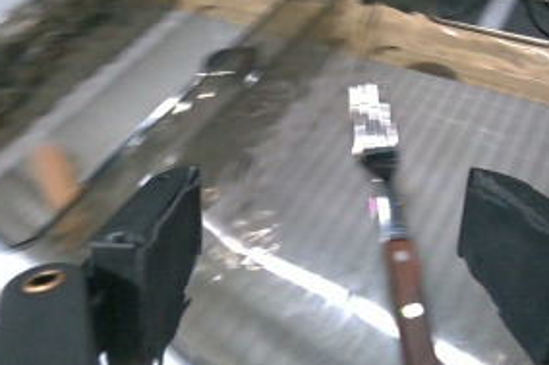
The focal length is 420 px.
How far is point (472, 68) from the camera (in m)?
0.29
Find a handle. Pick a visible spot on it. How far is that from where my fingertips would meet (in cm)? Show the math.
Where the fingertips would meet: at (322, 187), depth ≈ 11.2 cm
Handle: at (404, 269), depth ≈ 20.2 cm
Ahead = object depth - fingertip depth = 20.2 - 11.2 = 9.0 cm
Right of the fingertips ≈ 4.7 cm
Down from the fingertips ≈ 4.5 cm
Distance = sqrt(ahead^2 + right^2 + down^2) = sqrt(9.0^2 + 4.7^2 + 4.5^2) = 11.1 cm
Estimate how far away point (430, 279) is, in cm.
20.6
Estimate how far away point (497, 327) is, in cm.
18.8
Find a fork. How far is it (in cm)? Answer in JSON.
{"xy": [374, 130], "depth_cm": 26.9}
